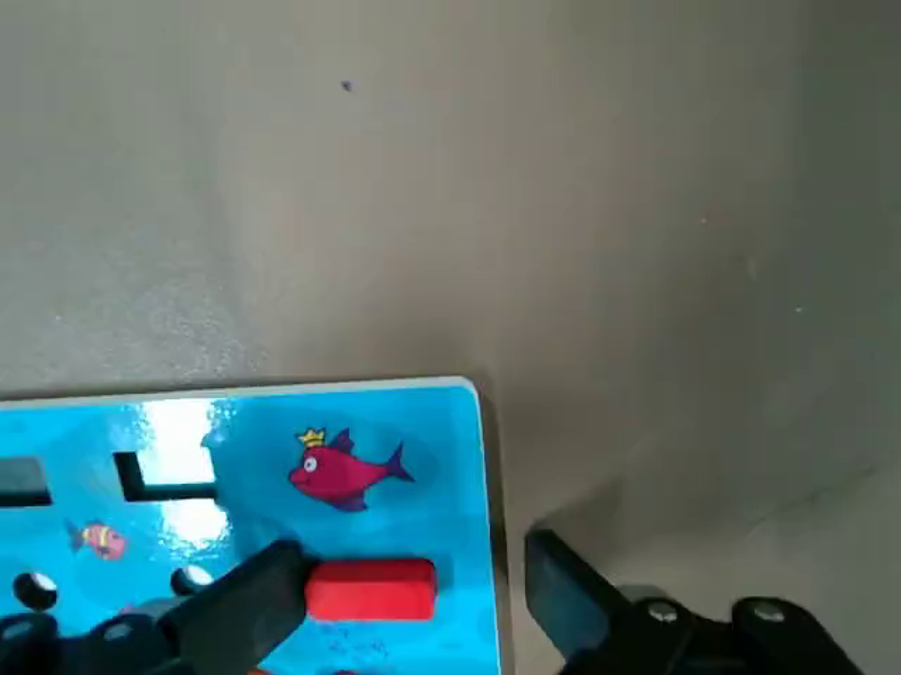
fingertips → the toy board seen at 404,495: 0.9 in
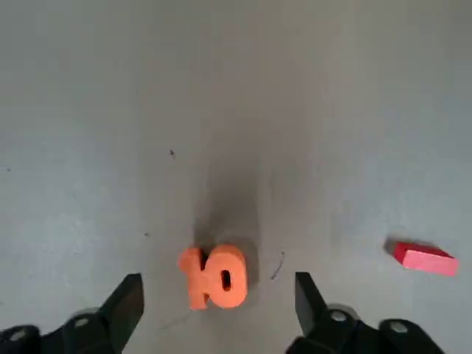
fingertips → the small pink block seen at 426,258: 4.8 in
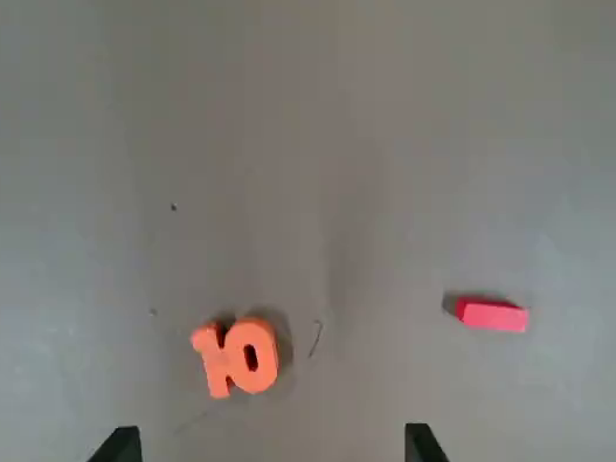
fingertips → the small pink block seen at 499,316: 5.0 in
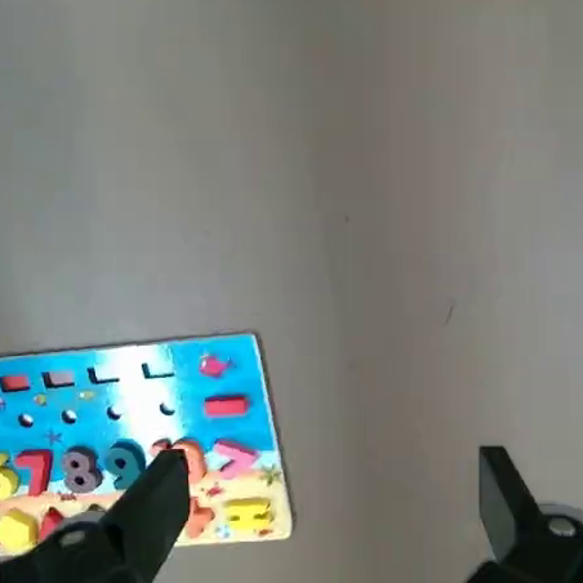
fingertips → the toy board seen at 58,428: 13.9 in
